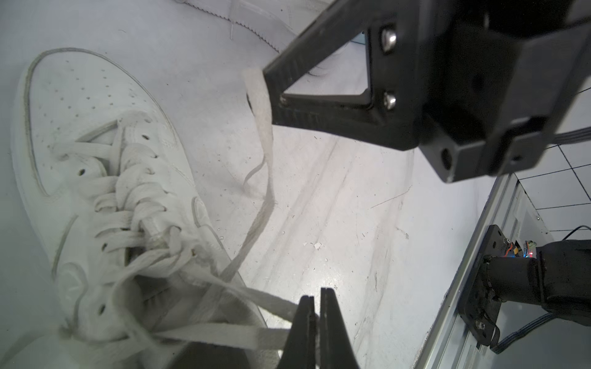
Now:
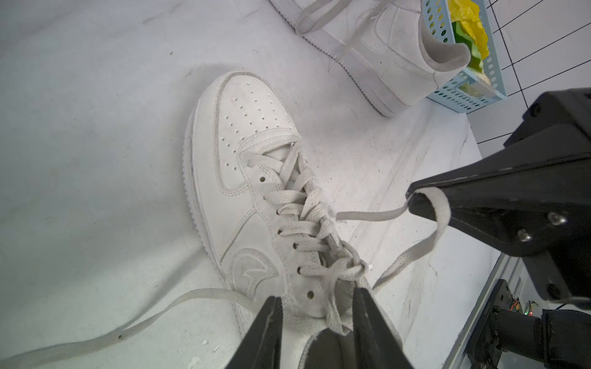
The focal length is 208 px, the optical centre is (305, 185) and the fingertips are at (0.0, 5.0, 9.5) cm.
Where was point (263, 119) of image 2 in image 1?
[88, 99]
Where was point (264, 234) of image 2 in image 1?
[83, 240]
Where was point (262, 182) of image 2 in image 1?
[80, 176]
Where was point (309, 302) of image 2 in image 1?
[97, 320]
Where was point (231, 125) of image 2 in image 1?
[45, 116]
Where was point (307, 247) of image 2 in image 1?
[113, 246]
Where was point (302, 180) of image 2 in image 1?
[124, 160]
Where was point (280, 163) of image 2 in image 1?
[107, 147]
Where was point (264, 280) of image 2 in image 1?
[80, 300]
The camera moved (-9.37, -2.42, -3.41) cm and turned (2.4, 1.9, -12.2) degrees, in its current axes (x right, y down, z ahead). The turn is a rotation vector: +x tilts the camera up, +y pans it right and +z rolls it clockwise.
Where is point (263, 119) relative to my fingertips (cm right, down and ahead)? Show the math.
Match in image 1: (88, 99)
Lens distortion: small
Corrected for the turn = (88, 99) rotated by (-2.4, -1.9, 12.2) degrees = (101, 61)
Disparity in x = 101 − 263 = -162 px
Pixels from centre = 101 − 305 = -204 px
Depth = (focal length × move right − pixels from centre × move ahead) ÷ disparity = (208 × (-9.37) − (-204) × (-3.41)) ÷ (-162) = (-1948.96 − 695.64) ÷ (-162) = -2644.6 ÷ (-162) = 16.3 cm
Right of the camera ≈ -3.3 cm
Down from the camera ≈ -4.9 cm
From the fingertips = (right, down, depth) − fingertips = (-3.3, -4.9, 16.3) − (0.0, 5.0, 9.5) = (-3.3, -9.9, 6.8) cm
Between the fingers? no
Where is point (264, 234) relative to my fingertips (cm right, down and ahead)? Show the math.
Match in image 1: (83, 240)
Lens distortion: small
Corrected for the turn = (83, 240) rotated by (-2.4, -1.9, 12.2) degrees = (58, 200)
Disparity in x = 58 − 264 = -206 px
Pixels from centre = 58 − 305 = -247 px
Depth = (focal length × move right − pixels from centre × move ahead) ÷ disparity = (208 × (-9.37) − (-247) × (-3.41)) ÷ (-206) = (-1948.96 − 842.27) ÷ (-206) = -2791.23 ÷ (-206) = 13.5 cm
Right of the camera ≈ -2.7 cm
Down from the camera ≈ 3.0 cm
From the fingertips = (right, down, depth) − fingertips = (-2.7, 3.0, 13.5) − (0.0, 5.0, 9.5) = (-2.7, -2.0, 4.0) cm
Between the fingers? no
